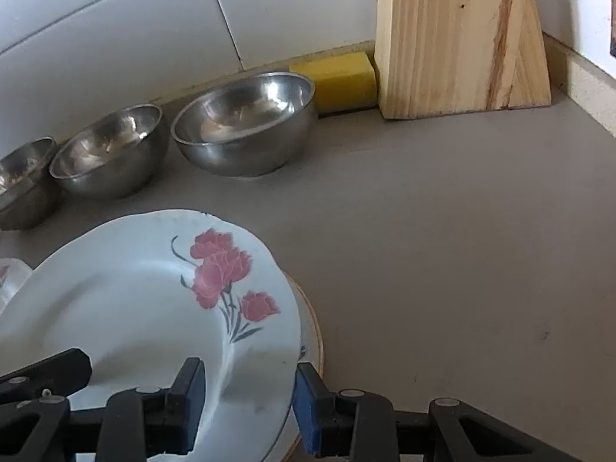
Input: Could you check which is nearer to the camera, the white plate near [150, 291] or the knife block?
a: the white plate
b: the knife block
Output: a
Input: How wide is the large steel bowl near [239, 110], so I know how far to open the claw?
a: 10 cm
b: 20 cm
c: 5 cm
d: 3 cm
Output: a
